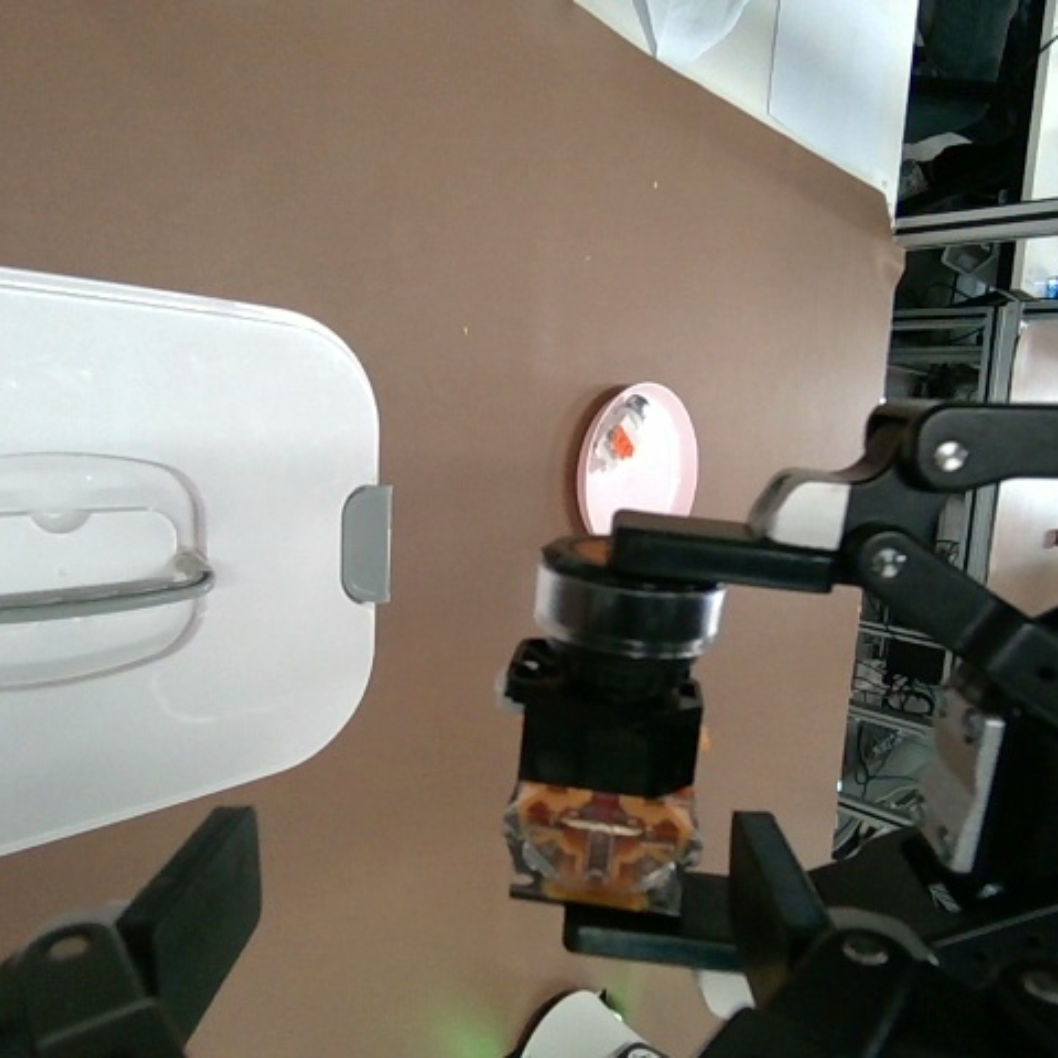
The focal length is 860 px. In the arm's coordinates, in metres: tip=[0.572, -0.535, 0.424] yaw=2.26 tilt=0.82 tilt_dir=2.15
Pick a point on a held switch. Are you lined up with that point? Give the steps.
Held switch: at (602, 761)
Going straight down, the gripper lands at: (493, 861)
Error right in the picture ≈ 0.001 m
Error up in the picture ≈ 0.028 m
Picture right, in the arm's axes = (cos(yaw), sin(yaw)) = (cos(2.26), sin(2.26)) = (-0.636, 0.772)
Picture up, in the arm's axes = (-sin(yaw), cos(yaw)) = (-0.772, -0.636)
Move = error right * picture right + error up * picture up = 0.001 * (-0.636, 0.772) + 0.028 * (-0.772, -0.636) = (-0.022, -0.017) m
New position = tip + move = (0.572, -0.535) + (-0.022, -0.017) = (0.550, -0.552) m
Distance to move = sqrt((-0.022)^2 + (-0.017)^2) = 0.028 m
Lined up (within 0.02 m)? 0.028 >= 0.02, so no
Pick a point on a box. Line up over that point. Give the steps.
Box: at (56, 441)
Going straight down, the gripper lands at: (493, 861)
Error right in the picture ≈ 0.014 m (measured parallel to the ground, though from here the point appears left of the landing spot)
Error up in the picture ≈ 0.073 m
Picture right, in the arm's axes = (cos(yaw), sin(yaw)) = (cos(2.26), sin(2.26)) = (-0.636, 0.772)
Picture up, in the arm's axes = (-sin(yaw), cos(yaw)) = (-0.772, -0.636)
Move = error right * picture right + error up * picture up = 0.014 * (-0.636, 0.772) + 0.073 * (-0.772, -0.636) = (-0.065, -0.036) m
New position = tip + move = (0.572, -0.535) + (-0.065, -0.036) = (0.507, -0.571) m
Distance to move = sqrt((-0.065)^2 + (-0.036)^2) = 0.074 m
Lined up already (within 0.02 m)? 0.074 >= 0.02, so no
